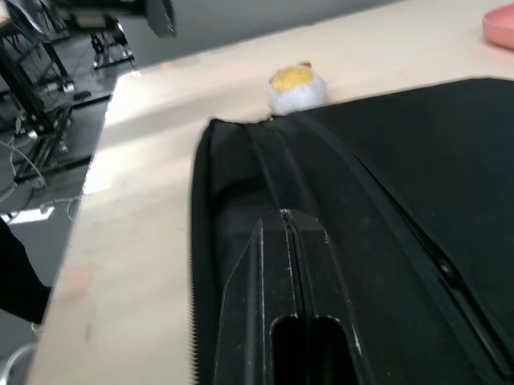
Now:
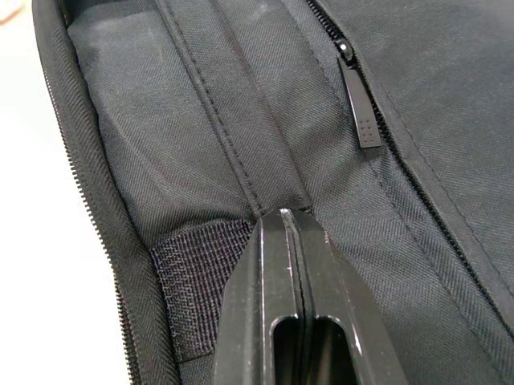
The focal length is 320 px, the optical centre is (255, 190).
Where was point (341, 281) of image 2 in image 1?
on the gripper
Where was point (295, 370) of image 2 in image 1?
on the gripper
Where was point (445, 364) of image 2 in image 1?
out of view
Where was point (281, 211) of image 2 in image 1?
on the gripper
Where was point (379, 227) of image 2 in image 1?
out of view
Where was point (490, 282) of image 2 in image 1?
out of view
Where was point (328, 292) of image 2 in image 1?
on the gripper
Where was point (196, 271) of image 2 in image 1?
out of view
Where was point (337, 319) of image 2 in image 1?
on the gripper
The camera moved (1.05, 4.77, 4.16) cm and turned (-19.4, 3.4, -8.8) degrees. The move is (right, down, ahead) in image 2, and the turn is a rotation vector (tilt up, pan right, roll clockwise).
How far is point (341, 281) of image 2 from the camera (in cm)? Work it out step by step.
In image 1: it moves with the camera, so can't triangulate
Depth by eye ≈ 6.5 cm
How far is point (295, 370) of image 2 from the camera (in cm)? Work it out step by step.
In image 1: it moves with the camera, so can't triangulate
Depth by eye ≈ 6.4 cm
